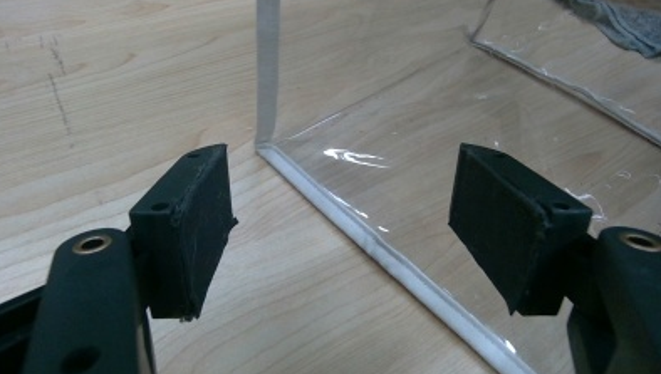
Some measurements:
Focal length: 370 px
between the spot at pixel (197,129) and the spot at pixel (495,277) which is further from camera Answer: spot at pixel (197,129)
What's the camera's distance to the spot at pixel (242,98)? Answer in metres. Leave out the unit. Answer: 0.248
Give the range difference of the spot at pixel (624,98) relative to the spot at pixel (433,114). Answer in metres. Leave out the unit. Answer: 0.053
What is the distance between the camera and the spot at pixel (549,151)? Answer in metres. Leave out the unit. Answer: 0.261
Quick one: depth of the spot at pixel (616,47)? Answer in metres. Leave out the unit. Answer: 0.382
